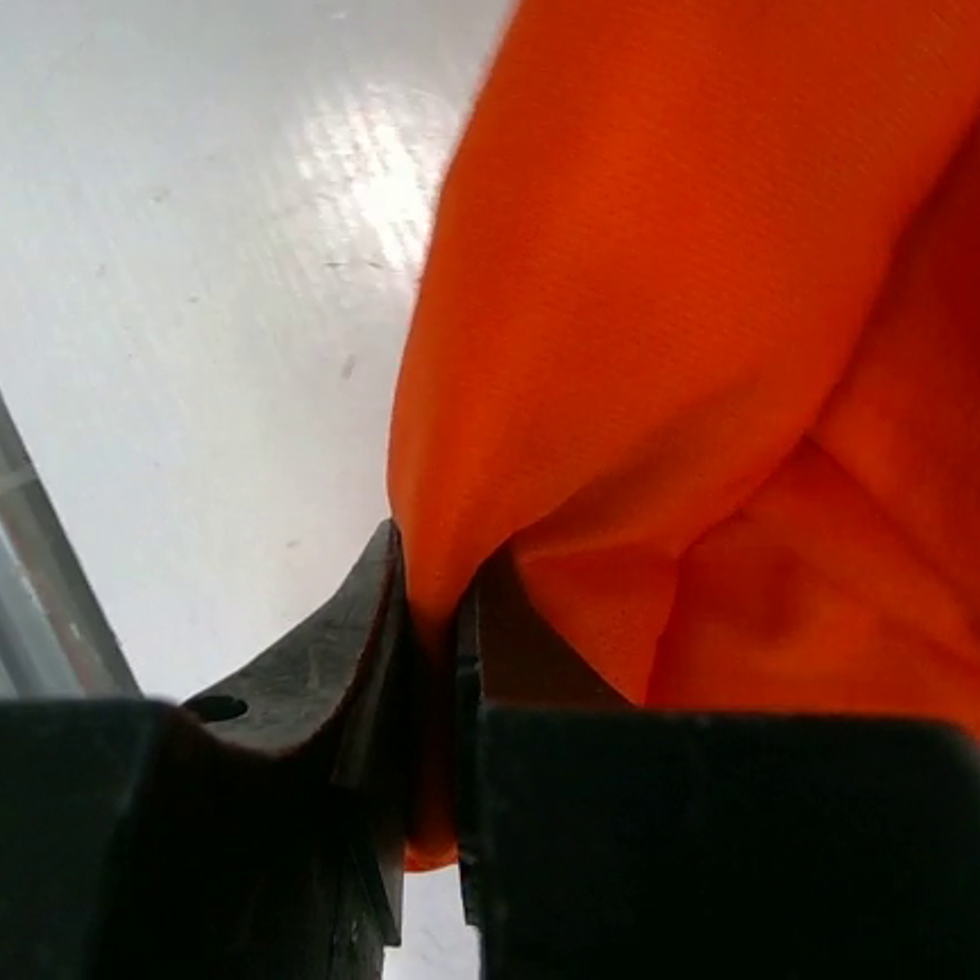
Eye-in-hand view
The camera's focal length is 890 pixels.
Quick sanity check: is the orange t-shirt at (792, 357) closer than 80 millimetres to the end effector tips? Write 1 for yes and 0 for no.
1
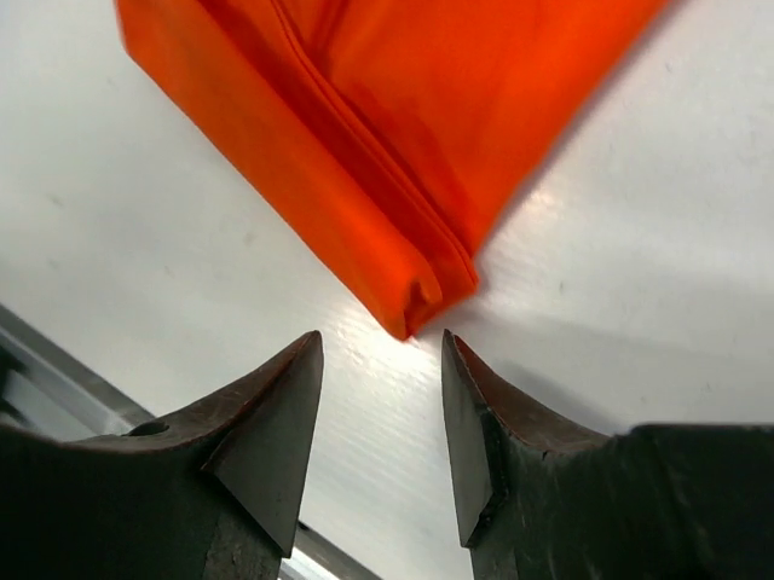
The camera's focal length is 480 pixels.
Quick sanity check: is the cloth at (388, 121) closer than 200 millimetres to the end effector tips? Write 1 for yes and 0 for no.
1
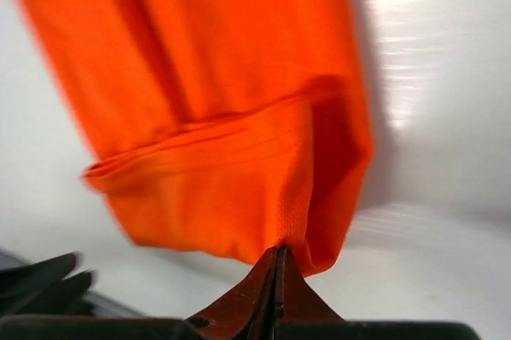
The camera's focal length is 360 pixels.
Quick sanity check: is the cloth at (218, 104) closer than 200 millimetres to the end effector tips? Write 1 for yes and 0 for no.
1
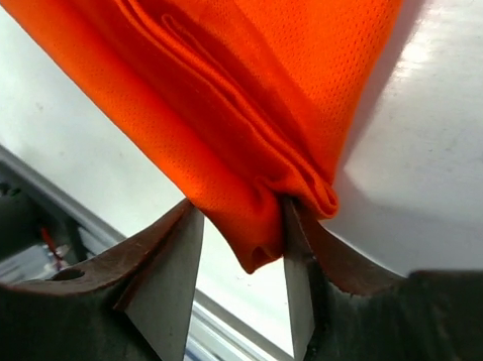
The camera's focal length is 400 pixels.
Quick sanity check: is the cloth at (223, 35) closer than 110 millimetres to the end effector tips? Write 1 for yes and 0 for no.
1
